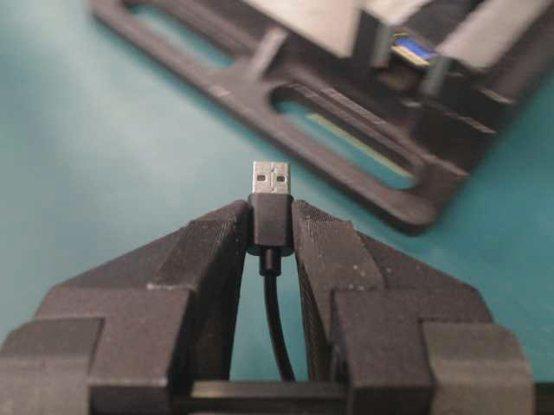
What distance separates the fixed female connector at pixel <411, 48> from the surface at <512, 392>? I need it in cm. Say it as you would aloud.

fifteen centimetres

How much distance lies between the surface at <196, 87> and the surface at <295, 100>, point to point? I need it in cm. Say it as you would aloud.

four centimetres

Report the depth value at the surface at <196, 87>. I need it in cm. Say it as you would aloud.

twenty-four centimetres

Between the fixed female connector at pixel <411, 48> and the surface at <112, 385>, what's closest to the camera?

the surface at <112, 385>

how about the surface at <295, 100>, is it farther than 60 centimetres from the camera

nope

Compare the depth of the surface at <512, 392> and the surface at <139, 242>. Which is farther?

the surface at <139, 242>

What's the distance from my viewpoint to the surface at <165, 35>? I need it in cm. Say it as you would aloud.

twenty-six centimetres

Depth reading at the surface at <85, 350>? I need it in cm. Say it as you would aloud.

seven centimetres

